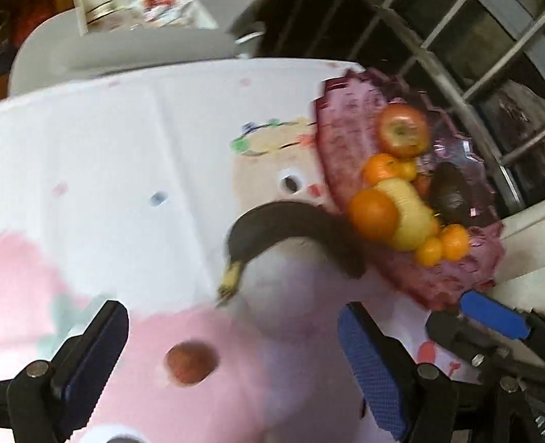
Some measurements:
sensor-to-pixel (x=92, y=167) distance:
24.8 centimeters.
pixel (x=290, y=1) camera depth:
68.9 centimeters.
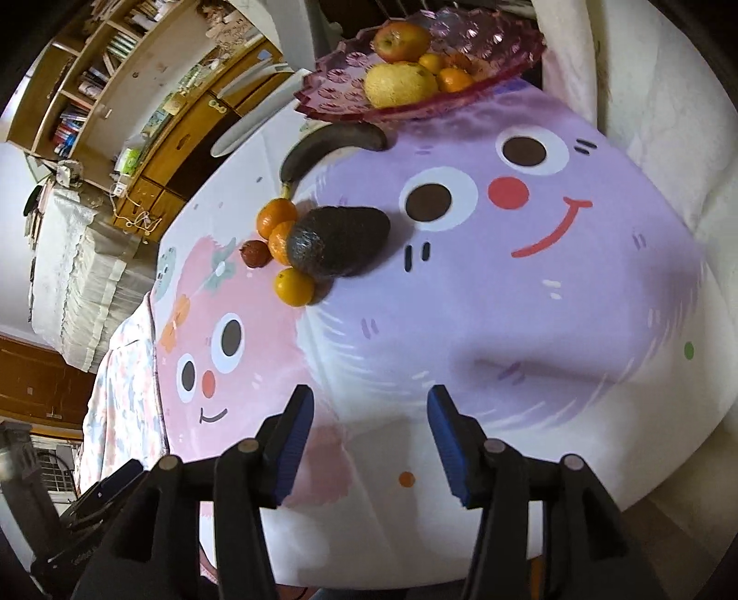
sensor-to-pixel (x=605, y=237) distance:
14.6 centimeters.
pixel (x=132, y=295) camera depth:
125.5 centimeters.
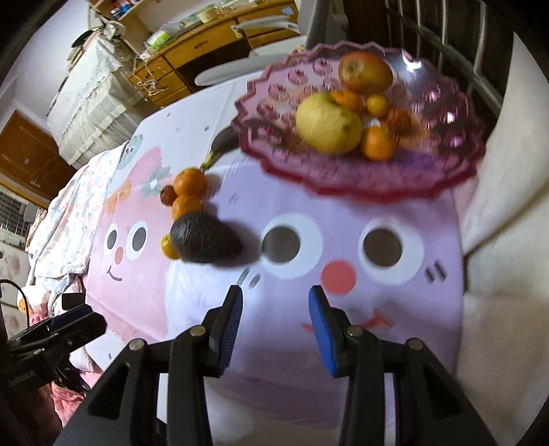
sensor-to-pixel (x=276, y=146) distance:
19.7 centimeters.
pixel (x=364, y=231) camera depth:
19.2 centimeters.
